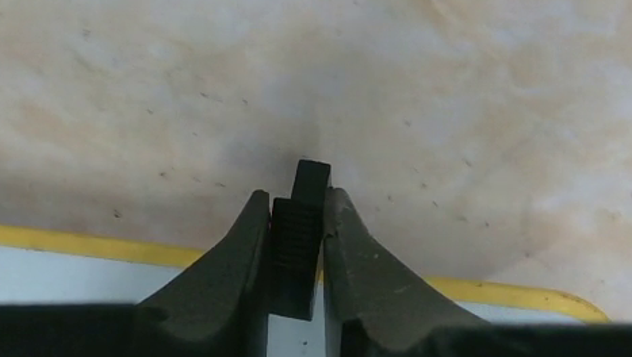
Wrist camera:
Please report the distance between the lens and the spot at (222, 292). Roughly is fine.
about 83 millimeters
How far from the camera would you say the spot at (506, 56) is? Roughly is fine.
about 136 millimeters
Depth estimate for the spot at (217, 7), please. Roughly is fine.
about 134 millimeters
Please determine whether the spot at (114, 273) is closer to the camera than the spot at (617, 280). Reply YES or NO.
YES
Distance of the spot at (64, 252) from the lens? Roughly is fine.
about 166 millimeters
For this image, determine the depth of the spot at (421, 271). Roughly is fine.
about 199 millimeters
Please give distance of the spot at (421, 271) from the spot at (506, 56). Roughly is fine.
about 87 millimeters
